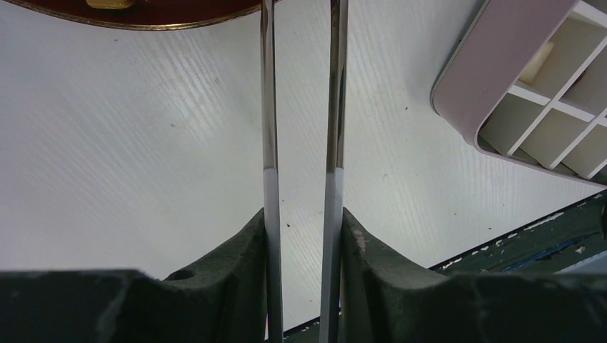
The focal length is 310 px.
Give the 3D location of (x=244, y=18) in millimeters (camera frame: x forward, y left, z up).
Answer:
(182, 38, 92)

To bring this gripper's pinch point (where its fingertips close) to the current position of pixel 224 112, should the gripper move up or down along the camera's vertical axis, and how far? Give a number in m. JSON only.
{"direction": "up", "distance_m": 0.059}

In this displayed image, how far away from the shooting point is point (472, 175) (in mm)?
287

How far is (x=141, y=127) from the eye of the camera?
0.203 m

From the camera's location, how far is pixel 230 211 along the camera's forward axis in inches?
9.93

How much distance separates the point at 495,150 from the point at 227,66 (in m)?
0.192

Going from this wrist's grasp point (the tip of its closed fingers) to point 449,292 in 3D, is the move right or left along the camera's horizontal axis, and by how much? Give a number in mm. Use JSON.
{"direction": "right", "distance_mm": 18}

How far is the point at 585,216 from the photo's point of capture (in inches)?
14.03

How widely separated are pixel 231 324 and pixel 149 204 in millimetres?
203

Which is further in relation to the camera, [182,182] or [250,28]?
[182,182]

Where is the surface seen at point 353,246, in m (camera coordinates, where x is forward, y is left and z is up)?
(0.094, -0.014, -0.023)

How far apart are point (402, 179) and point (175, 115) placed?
7.44 inches

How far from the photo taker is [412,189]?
280 millimetres

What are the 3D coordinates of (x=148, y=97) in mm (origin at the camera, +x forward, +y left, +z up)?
(194, 101, 48)

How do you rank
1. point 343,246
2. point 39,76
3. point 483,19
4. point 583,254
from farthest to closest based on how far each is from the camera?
point 583,254 > point 483,19 > point 39,76 > point 343,246

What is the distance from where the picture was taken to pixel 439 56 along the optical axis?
0.719ft

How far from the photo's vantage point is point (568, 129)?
0.220m

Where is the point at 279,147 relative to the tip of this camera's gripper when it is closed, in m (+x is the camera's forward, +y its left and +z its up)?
(0.082, 0.020, 0.037)

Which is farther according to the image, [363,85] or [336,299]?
[363,85]

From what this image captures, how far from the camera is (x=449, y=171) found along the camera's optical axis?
0.279 metres

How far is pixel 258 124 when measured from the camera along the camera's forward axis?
21.9 centimetres

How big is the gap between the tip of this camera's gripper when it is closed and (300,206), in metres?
0.116

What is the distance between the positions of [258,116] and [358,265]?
0.515 feet

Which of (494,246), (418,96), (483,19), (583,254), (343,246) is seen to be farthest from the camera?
(583,254)

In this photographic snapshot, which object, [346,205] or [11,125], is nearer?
[11,125]

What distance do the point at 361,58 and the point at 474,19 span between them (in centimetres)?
7.9

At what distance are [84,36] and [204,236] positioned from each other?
0.162m
